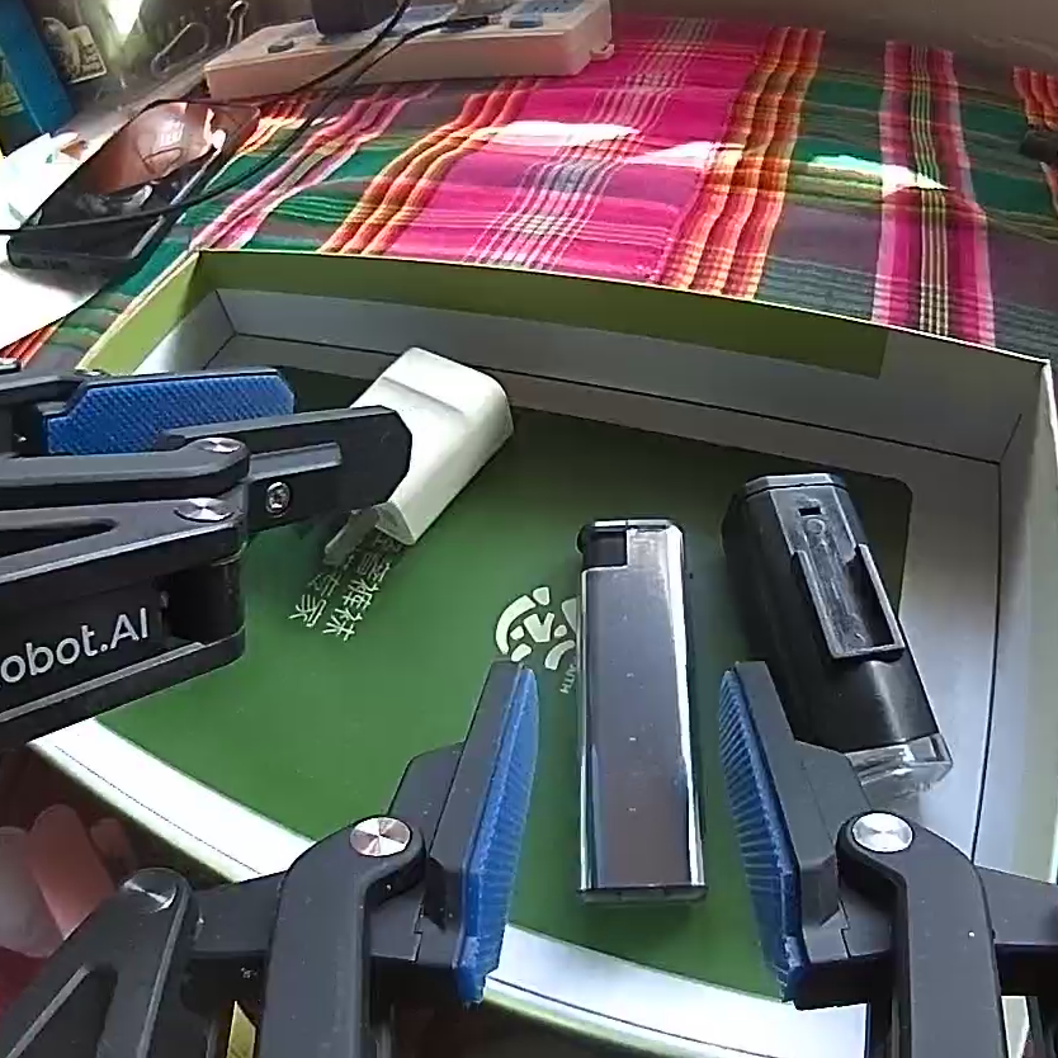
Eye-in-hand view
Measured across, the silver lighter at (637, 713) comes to 2.0 cm.
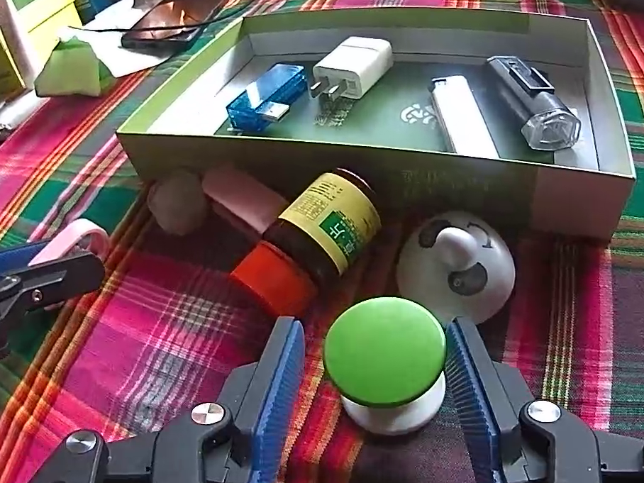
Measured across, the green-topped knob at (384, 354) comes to 3.1 cm.
